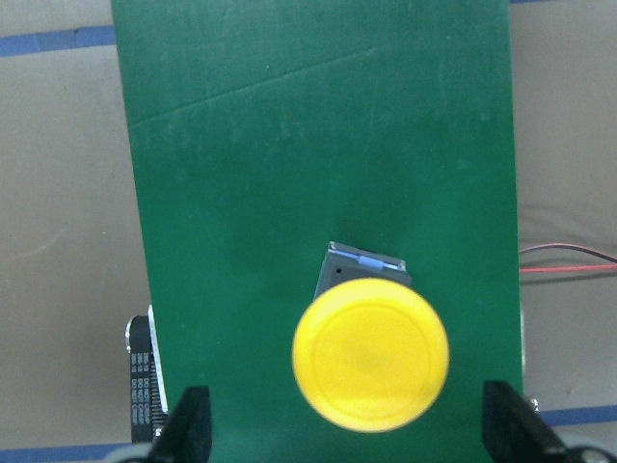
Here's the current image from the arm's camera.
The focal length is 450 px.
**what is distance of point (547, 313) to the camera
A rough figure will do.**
25cm

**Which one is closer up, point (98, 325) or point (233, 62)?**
Point (233, 62)

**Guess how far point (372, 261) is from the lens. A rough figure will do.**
17cm

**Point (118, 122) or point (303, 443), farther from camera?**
Point (118, 122)

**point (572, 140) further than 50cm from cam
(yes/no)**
No

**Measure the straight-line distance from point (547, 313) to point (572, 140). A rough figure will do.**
10cm

